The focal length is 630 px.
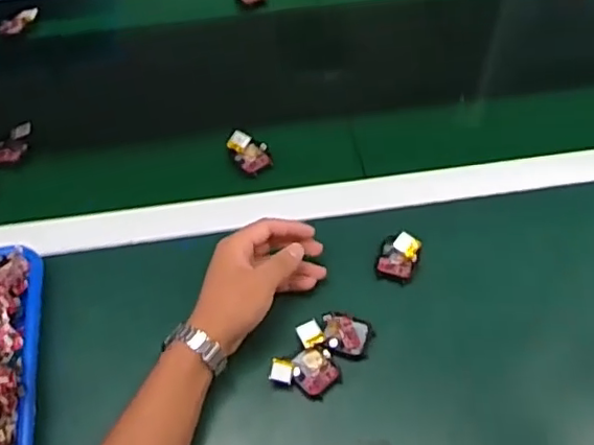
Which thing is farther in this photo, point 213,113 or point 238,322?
point 213,113

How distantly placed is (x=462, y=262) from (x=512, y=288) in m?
0.050

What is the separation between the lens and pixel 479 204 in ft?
1.995

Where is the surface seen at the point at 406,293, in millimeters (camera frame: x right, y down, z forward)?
(100, 65, 574)

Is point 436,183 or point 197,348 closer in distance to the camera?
point 197,348

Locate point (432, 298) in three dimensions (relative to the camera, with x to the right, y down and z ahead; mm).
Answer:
(122, 69, 568)

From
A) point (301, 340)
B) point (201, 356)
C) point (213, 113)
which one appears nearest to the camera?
point (201, 356)

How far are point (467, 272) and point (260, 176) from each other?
23.2 cm

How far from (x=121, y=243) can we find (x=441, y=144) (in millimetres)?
341

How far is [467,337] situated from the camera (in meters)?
0.553

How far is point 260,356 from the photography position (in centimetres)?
53.2

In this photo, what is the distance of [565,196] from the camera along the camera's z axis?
594mm

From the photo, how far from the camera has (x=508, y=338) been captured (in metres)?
0.553

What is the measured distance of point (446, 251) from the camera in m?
0.588

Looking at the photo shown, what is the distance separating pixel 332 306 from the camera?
0.561m

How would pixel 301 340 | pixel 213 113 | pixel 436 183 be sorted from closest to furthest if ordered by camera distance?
pixel 301 340, pixel 436 183, pixel 213 113

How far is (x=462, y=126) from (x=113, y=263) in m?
0.387

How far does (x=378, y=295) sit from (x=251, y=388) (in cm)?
14.1

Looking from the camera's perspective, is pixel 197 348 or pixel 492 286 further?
pixel 492 286

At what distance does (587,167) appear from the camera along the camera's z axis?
23.32 inches

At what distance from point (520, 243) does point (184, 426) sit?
343mm

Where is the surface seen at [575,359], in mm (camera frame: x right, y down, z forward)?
(240, 119, 542)

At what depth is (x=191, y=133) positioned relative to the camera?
0.845 m
